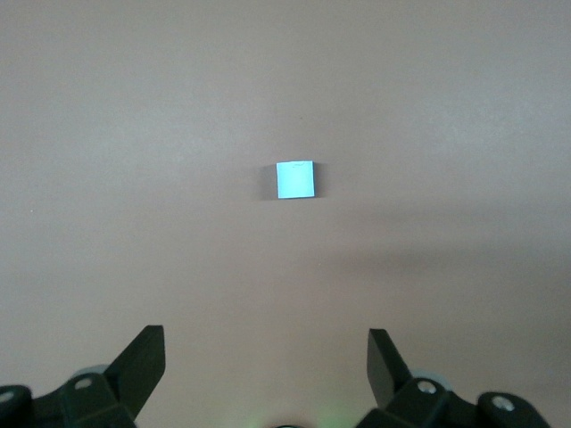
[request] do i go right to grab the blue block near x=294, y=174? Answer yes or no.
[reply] yes
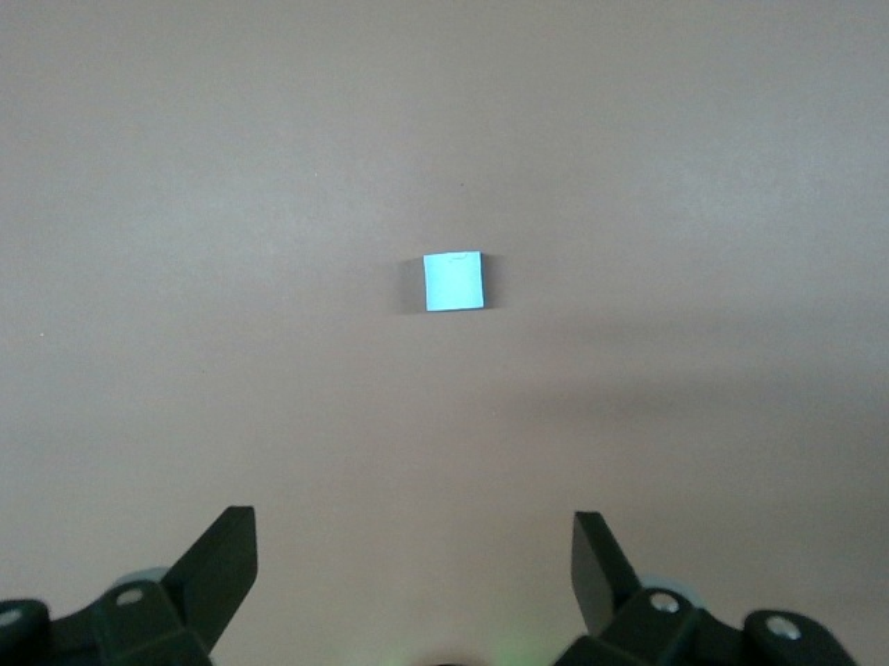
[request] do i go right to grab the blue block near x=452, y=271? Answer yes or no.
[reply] yes
